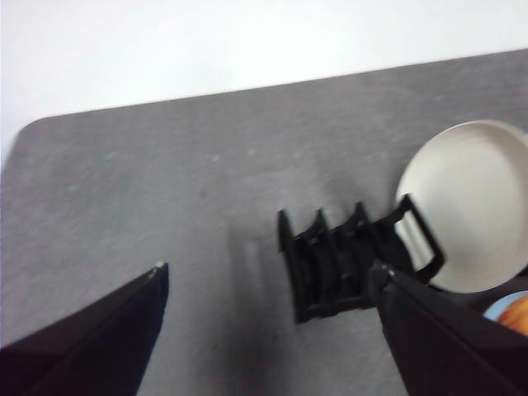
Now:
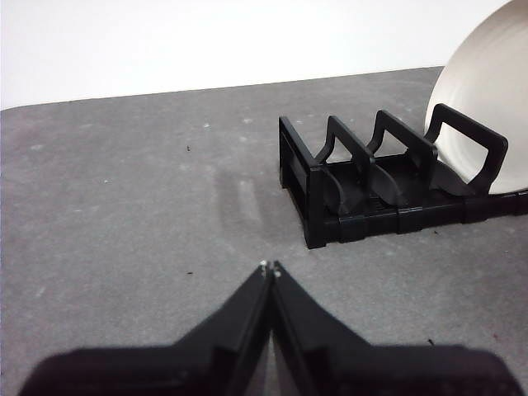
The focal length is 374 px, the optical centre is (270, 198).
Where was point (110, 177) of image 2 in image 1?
[144, 234]
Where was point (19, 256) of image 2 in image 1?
hidden
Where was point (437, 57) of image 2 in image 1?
[436, 51]
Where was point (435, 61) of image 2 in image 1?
[433, 55]
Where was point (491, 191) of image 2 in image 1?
[430, 283]
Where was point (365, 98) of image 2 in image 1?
[358, 118]
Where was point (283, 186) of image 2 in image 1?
[280, 250]
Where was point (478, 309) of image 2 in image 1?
[401, 385]
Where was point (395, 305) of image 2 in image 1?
[350, 380]
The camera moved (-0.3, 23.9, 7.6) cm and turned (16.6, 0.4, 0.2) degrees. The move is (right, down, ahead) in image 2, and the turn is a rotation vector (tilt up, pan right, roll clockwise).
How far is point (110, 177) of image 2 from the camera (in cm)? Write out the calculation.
In image 1: (144, 234)
Lens distortion: small
Corrected for the turn = (144, 234) rotated by (-16.6, -0.4, -0.2) degrees = (132, 351)
Shift in y = 351 − 177 = 174 px
Pixels from centre = 351 − 198 = 153 px
Depth = (focal length × move down − pixels from centre × move ahead) / shift = (374 × 23.9 − 153 × 7.6) / 174 = (8938.6 − 1162.8) / 174 = 7775.8 / 174 = 44.7 cm
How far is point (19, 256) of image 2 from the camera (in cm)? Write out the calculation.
In image 1: hidden, so can't triangulate
Depth by eye ≈ 33.1 cm
